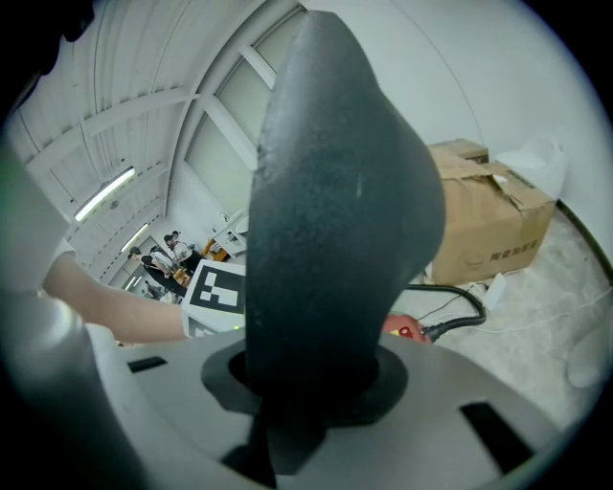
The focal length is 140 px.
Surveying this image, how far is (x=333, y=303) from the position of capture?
5.7 cm

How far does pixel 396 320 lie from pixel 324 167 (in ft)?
1.764

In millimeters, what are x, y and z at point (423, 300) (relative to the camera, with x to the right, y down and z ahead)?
(703, 322, 712)

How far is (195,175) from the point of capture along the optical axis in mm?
2529

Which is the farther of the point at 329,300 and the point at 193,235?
the point at 193,235

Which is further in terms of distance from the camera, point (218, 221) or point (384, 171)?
point (218, 221)

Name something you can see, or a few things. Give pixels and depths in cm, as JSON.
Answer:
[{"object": "black nozzle", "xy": [335, 211], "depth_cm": 5.5}]

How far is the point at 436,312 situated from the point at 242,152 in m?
2.697

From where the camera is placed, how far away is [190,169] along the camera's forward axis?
243.2 cm

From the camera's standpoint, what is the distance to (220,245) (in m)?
2.961

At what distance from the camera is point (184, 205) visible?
3.241 metres

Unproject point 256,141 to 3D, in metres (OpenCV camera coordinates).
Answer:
(-0.737, -1.508, 1.711)

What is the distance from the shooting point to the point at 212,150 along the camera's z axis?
1991 mm

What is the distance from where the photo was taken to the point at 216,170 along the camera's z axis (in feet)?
7.502

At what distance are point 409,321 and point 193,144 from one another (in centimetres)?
373.9

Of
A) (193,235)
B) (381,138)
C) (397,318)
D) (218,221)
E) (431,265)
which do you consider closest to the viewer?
(381,138)

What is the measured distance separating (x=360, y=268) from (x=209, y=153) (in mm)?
3205

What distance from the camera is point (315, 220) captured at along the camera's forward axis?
0.182 ft
